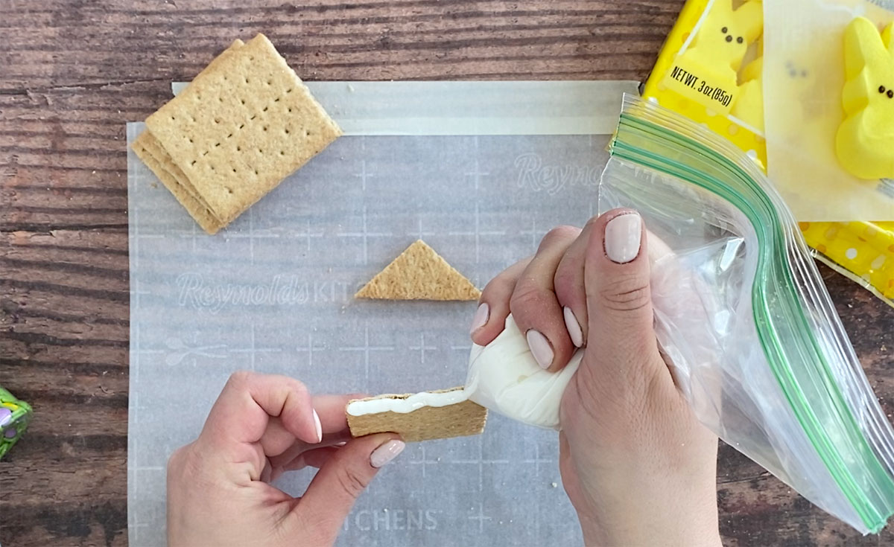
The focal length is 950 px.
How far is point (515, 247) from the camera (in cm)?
42.1
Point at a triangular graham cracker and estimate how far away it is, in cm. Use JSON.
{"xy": [419, 279], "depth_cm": 41.5}
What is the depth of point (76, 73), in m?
0.414
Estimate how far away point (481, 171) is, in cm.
42.2
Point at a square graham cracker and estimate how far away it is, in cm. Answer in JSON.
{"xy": [242, 127], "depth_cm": 40.8}
